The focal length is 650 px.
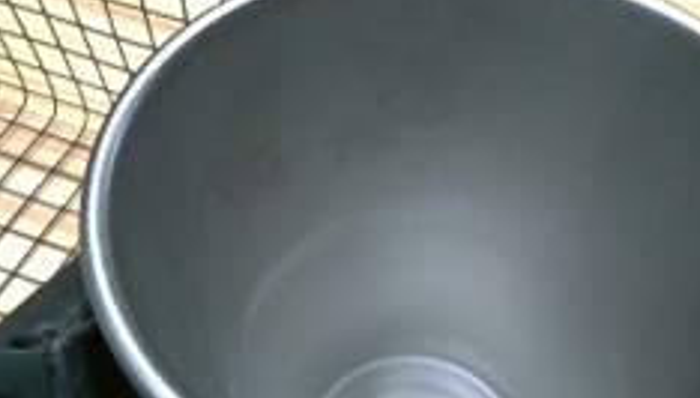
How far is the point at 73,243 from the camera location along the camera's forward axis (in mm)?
208

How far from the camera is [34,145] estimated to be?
0.765 feet

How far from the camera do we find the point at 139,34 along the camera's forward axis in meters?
0.271

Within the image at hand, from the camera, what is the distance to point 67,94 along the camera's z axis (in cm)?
24.9

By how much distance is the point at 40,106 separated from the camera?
0.245 meters

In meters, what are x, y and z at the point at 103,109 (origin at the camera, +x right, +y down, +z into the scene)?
(-0.089, -0.032, 0.243)

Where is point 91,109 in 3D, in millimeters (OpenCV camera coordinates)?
(-92, -32, 241)

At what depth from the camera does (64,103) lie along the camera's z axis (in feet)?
0.795

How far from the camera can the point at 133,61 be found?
26.1 centimetres

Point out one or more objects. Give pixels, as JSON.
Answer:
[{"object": "held cup", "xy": [474, 246]}]

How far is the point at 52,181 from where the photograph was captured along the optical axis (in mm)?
223
